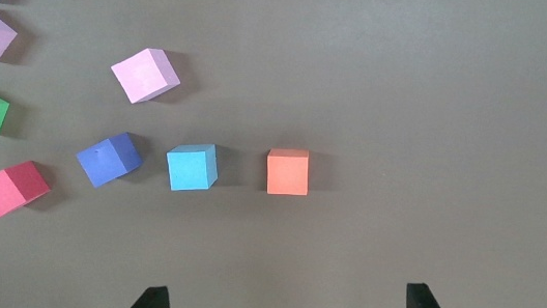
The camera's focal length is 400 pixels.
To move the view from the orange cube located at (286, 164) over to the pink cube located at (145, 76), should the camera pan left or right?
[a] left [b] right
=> a
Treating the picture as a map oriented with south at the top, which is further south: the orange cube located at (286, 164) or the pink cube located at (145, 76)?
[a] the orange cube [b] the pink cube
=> b
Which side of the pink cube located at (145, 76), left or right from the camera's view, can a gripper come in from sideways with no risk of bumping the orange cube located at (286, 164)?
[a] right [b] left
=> b
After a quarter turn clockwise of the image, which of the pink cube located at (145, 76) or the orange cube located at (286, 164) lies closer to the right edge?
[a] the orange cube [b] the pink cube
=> b
